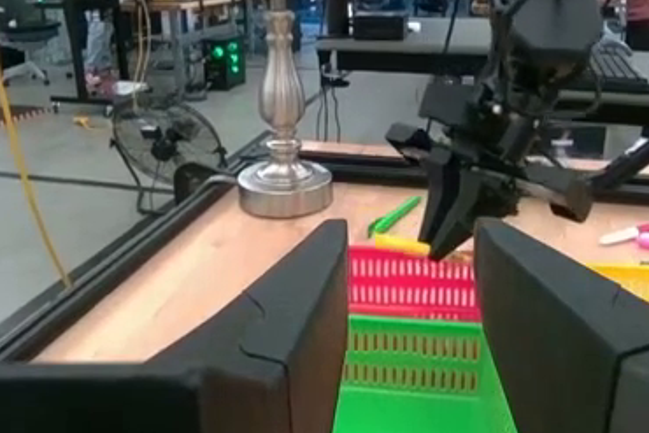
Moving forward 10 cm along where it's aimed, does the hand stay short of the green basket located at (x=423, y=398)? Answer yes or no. yes
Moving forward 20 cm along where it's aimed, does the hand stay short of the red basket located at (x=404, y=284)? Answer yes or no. yes
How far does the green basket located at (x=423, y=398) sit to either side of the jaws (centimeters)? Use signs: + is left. -4.1
